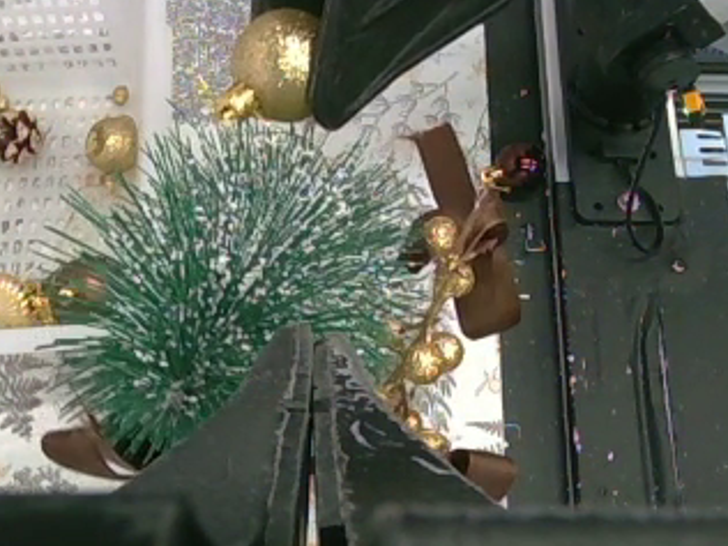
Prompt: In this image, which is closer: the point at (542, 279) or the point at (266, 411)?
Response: The point at (266, 411)

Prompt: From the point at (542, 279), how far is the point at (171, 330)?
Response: 43.7 cm

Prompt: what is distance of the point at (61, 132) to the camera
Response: 63.4 cm

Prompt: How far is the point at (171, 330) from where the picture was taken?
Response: 20.1 cm

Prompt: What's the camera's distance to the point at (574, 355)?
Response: 58.5 cm

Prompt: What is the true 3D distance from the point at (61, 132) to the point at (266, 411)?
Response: 57.4 cm

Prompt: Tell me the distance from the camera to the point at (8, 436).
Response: 55.9 cm

